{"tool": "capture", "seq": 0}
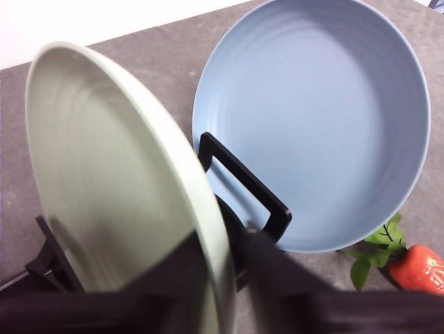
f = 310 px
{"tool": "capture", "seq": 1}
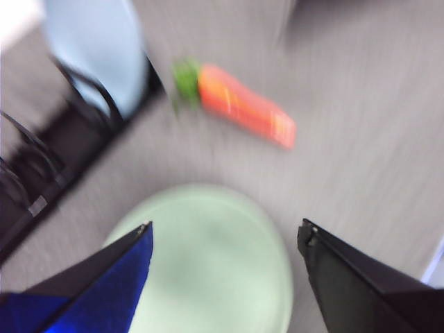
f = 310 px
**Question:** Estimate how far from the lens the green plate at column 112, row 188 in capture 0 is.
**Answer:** 18.3 cm

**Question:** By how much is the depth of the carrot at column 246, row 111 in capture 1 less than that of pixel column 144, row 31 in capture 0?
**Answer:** 14.2 cm

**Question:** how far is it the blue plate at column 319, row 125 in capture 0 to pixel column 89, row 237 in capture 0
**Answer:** 19.5 cm

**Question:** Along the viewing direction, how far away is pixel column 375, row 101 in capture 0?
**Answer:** 23.1 cm

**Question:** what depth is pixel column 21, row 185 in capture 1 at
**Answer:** 40.5 cm

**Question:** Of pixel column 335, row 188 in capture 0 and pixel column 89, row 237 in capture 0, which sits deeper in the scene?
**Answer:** Pixel column 335, row 188 in capture 0

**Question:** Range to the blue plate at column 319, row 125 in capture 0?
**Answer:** 26.3 cm

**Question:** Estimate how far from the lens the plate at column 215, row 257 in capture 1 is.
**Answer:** 32.7 cm

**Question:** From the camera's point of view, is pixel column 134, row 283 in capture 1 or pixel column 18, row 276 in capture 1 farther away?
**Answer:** Pixel column 18, row 276 in capture 1

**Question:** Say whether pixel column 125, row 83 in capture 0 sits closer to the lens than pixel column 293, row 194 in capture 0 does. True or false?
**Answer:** True

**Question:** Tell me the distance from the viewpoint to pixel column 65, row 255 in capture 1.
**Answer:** 36.8 cm

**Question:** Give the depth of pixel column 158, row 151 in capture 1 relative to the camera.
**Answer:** 41.1 cm

